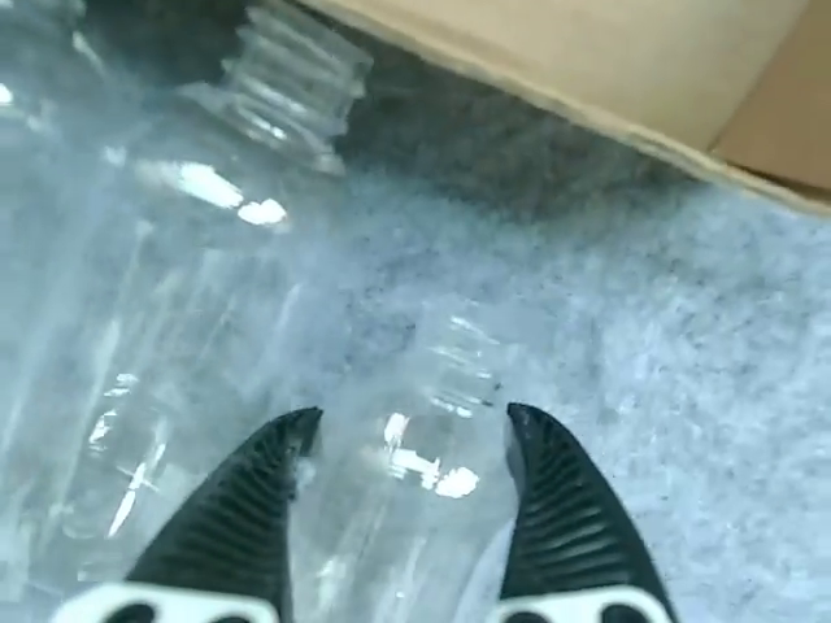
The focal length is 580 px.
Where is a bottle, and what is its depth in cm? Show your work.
Pixel: (214, 197)
Edge pixels: (74, 269), (284, 334)
Span in the image = sqrt((284 - 74)^2 + (334 - 269)^2) = 220 px
Actual span: about 4.4 cm
Depth = focal length * actual span / span in the image = 580 * 4.4 / 220 = 11.6 cm
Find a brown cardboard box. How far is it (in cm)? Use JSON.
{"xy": [710, 85], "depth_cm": 10.4}
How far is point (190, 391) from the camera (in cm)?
13.0
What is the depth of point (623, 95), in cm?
10.5
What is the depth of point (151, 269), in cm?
12.0
